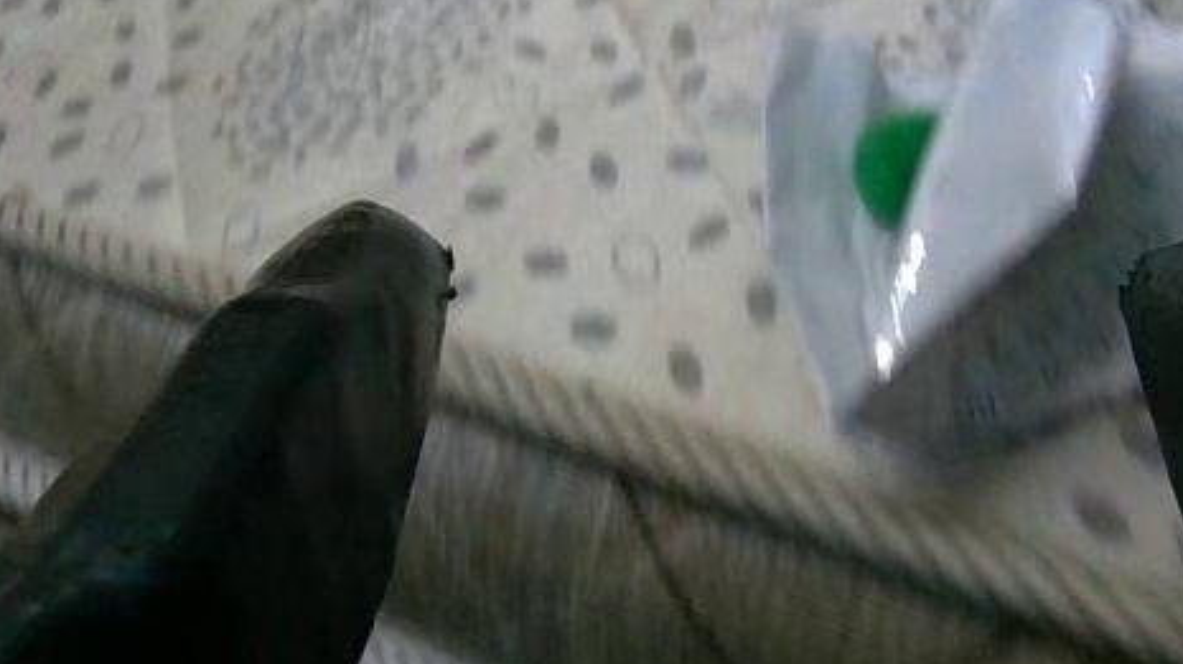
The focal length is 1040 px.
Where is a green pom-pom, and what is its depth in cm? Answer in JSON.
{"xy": [894, 141], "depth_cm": 17.3}
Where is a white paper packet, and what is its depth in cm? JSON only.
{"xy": [1107, 133], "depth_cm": 14.1}
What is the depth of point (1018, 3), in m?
0.142
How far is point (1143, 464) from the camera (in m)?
0.147
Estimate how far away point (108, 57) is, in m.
0.261
